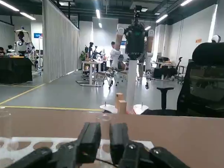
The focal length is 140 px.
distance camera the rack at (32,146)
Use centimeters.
It's 17.7 centimeters away.
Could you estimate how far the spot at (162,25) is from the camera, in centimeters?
Roughly 669.6 centimeters.
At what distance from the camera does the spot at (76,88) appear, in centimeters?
Around 415.8 centimeters.
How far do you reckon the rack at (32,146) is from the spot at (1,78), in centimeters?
~487.0 centimeters
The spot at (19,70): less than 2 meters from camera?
no
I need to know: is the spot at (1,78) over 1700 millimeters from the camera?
yes
